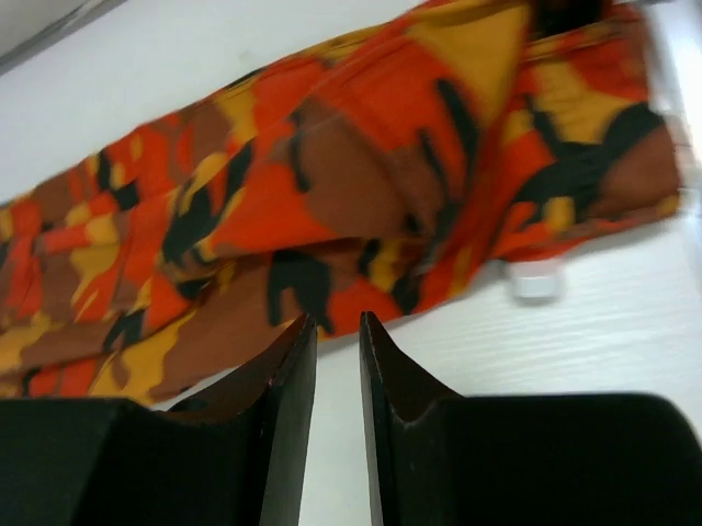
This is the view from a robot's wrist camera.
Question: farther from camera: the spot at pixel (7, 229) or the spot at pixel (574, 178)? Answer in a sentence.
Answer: When the spot at pixel (7, 229) and the spot at pixel (574, 178) are compared by camera distance, the farther is the spot at pixel (7, 229).

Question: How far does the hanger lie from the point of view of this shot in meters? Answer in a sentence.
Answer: I'd need a view that shows the hanger, and this one doesn't.

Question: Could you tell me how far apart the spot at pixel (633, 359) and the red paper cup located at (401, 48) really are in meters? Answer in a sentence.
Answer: I can't answer that: there isn't a red paper cup in the photo.

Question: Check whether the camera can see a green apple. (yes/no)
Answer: no

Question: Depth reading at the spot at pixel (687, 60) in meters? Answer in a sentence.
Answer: The spot at pixel (687, 60) appears at a camera distance of 0.255 m.

